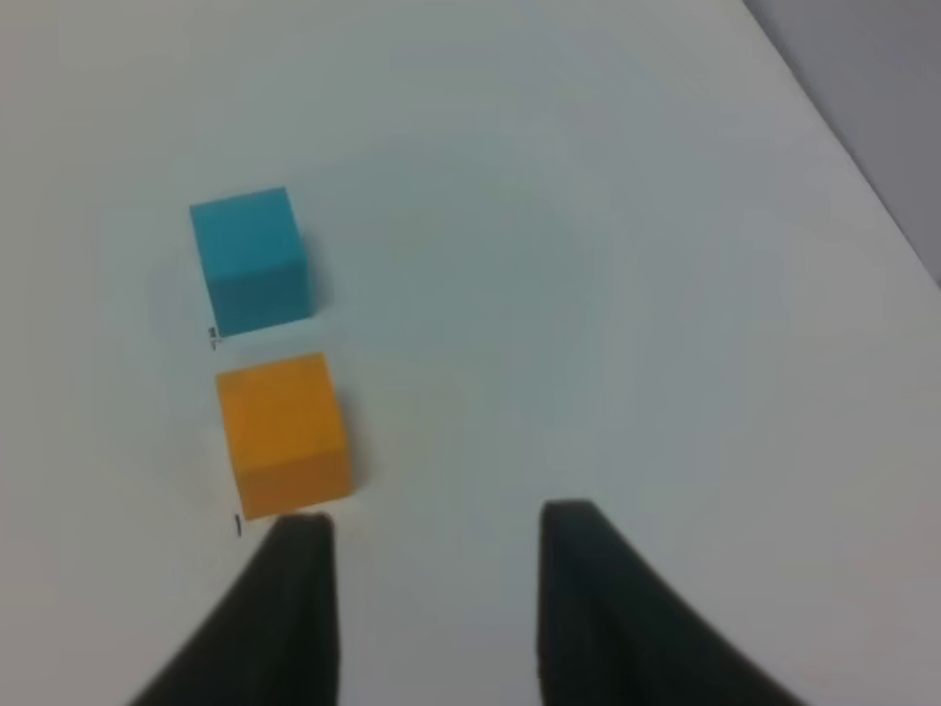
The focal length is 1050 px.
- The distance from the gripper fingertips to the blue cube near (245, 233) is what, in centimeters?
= 31.6
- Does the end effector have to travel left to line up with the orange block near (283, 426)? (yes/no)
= Yes
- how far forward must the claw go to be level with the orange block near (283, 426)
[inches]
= 8.9
